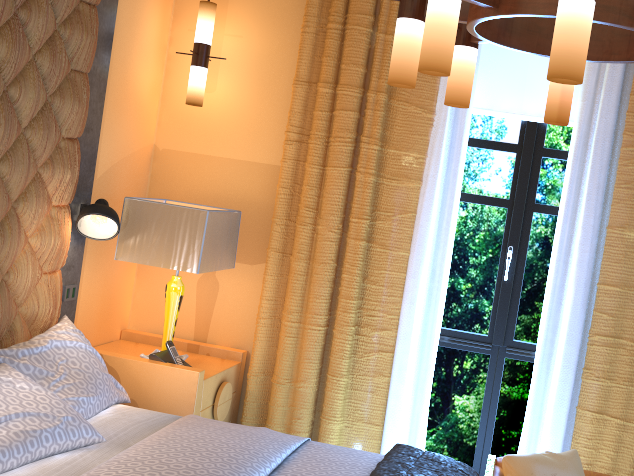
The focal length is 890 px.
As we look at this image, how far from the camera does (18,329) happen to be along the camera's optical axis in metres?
3.76

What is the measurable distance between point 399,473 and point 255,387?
1490 mm

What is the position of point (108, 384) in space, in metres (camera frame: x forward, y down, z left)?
(3.85, 0.62, 0.88)

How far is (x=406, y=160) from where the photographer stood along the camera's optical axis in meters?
4.43

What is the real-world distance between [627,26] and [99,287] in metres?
3.10

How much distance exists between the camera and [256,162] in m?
4.78

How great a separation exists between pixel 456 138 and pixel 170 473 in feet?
7.48

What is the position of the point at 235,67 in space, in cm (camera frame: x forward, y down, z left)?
(480, -91, 43)

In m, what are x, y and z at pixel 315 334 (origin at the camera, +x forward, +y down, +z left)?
(4.49, 0.49, 0.01)

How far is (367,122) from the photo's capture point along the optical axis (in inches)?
174

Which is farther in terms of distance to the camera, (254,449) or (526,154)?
(526,154)

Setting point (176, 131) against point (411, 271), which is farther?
point (176, 131)

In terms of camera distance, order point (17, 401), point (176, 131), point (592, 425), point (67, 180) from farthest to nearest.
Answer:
point (176, 131) → point (592, 425) → point (67, 180) → point (17, 401)

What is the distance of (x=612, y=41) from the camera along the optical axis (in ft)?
9.06

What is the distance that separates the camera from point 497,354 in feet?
15.6

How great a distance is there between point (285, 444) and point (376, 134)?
1642mm

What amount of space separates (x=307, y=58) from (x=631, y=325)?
6.83 ft

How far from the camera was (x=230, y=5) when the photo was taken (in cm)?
480

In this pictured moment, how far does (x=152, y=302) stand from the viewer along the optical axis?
194 inches

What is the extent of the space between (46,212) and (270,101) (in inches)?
56.3

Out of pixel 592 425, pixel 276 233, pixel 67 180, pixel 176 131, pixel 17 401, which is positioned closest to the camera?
pixel 17 401

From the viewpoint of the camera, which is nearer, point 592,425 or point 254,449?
point 254,449

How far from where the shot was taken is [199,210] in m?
4.14
